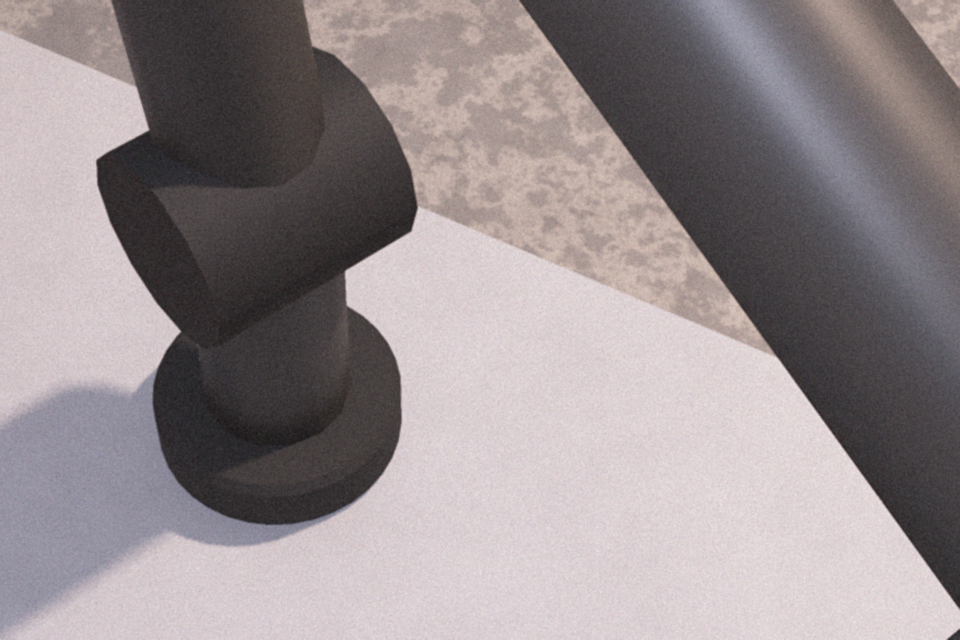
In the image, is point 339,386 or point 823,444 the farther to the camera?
point 823,444

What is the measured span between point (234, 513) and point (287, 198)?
207 mm

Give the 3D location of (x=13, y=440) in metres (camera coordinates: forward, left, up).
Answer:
(0.895, 0.233, -0.060)

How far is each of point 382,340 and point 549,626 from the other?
166 millimetres

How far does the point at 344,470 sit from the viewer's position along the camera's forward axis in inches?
33.58

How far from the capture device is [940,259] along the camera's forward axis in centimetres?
38.9

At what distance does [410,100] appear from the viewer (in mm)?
2079

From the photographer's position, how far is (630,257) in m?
1.954

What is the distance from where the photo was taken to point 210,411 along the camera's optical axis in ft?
2.838

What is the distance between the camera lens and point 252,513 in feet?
2.821

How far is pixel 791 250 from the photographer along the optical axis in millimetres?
398

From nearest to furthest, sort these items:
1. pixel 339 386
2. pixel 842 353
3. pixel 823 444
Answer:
pixel 842 353
pixel 339 386
pixel 823 444

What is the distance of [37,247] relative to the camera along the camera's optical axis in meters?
0.967

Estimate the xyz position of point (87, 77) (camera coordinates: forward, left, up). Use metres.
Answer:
(1.041, 0.228, 0.141)

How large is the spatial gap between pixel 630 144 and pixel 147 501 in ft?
1.670

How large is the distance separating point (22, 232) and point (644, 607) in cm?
39.4

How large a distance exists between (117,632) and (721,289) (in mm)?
1191

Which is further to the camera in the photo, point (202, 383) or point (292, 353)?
point (202, 383)

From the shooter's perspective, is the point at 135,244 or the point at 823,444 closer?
the point at 135,244

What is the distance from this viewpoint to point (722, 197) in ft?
1.333

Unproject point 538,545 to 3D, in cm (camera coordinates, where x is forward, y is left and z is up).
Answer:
(87.0, -2.8, -11.0)

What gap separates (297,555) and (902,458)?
0.504m

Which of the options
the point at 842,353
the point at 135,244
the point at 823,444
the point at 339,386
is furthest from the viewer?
the point at 823,444
